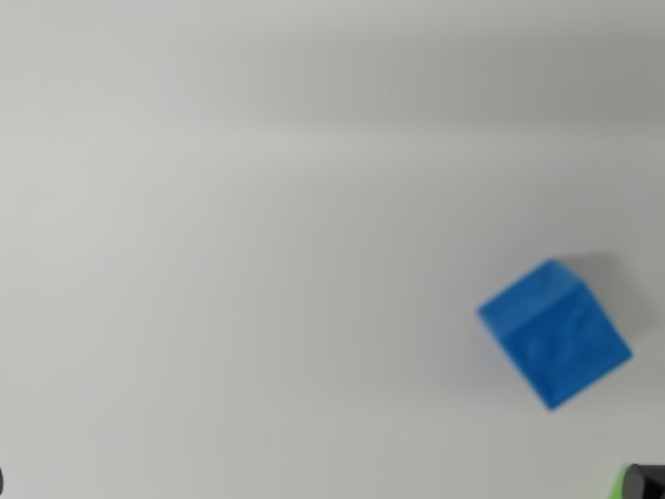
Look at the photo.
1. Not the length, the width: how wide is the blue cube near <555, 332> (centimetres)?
5.5 cm
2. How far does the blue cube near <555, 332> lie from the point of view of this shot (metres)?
0.420 m
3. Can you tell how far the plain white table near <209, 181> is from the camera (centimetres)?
44.5 cm
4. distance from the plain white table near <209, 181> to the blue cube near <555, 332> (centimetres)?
21.0 cm
